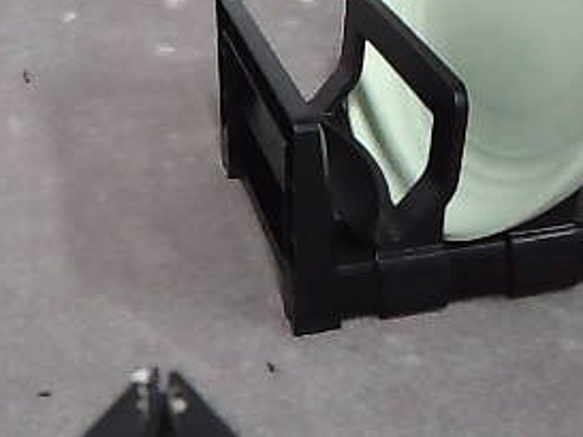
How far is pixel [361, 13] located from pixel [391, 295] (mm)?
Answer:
118 millimetres
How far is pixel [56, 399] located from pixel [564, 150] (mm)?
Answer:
176 millimetres
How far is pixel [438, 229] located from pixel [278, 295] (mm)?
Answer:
59 millimetres
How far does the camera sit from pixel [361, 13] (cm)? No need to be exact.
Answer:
38 centimetres
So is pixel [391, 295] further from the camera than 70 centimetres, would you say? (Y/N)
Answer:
N
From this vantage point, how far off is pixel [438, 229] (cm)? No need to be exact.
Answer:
33 centimetres
